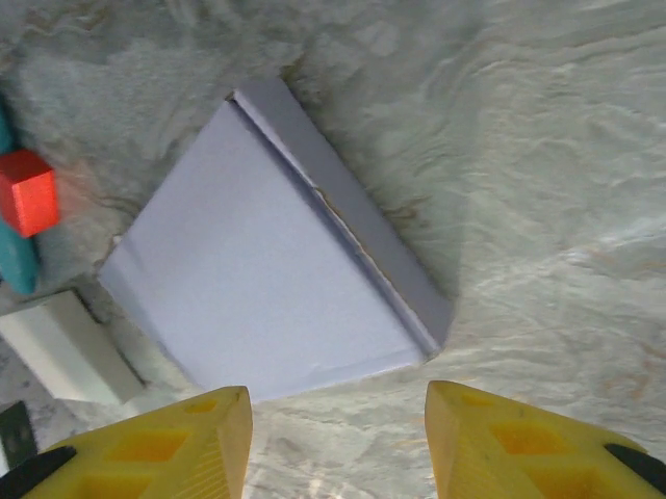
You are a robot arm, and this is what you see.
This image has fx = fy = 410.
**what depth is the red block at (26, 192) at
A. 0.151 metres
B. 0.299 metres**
B

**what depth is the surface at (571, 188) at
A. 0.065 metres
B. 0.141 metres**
B

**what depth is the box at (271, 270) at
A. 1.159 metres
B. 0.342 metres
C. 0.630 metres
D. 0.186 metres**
D

